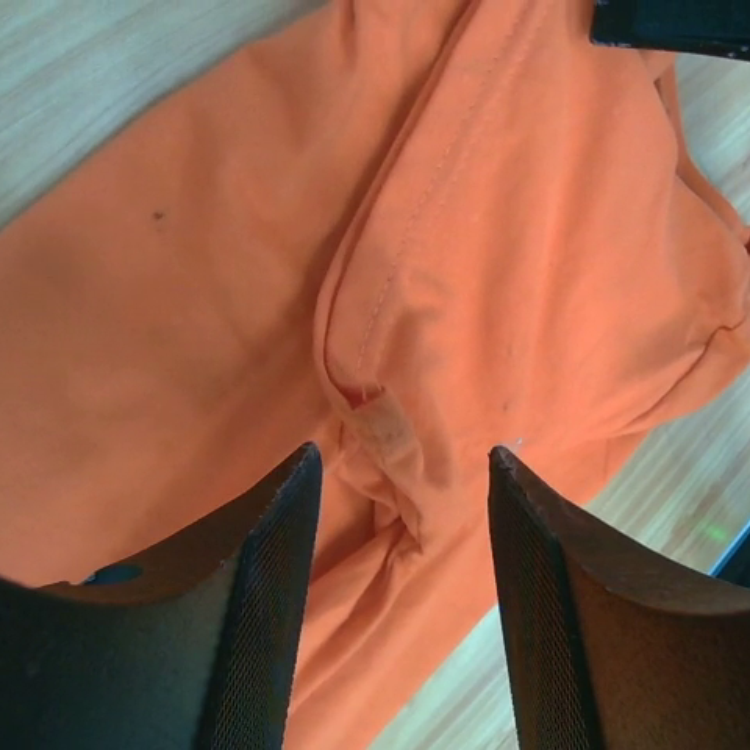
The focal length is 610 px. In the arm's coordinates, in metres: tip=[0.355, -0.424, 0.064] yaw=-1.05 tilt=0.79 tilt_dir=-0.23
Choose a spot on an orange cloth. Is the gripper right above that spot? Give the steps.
Orange cloth: pixel (422, 235)
Going straight down, the gripper lands at: (352, 430)
Gap right in the picture ≈ 0.026 m
Gap up in the picture ≈ 0.052 m
Picture right, in the arm's axes = (cos(yaw), sin(yaw)) = (cos(-1.05), sin(-1.05)) = (0.498, -0.867)
Picture up, in the arm's axes = (-sin(yaw), cos(yaw)) = (0.867, 0.498)
Move = gap right × picture right + gap up × picture up = 0.026 × (0.498, -0.867) + 0.052 × (0.867, 0.498) = (0.058, 0.003) m
Target = tip + move = (0.355, -0.424) + (0.058, 0.003) = (0.413, -0.421) m
Length of the move = √(0.058² + 0.003²) = 0.058 m
Lined up (within 0.02 m)? 0.058 ≥ 0.02, so no
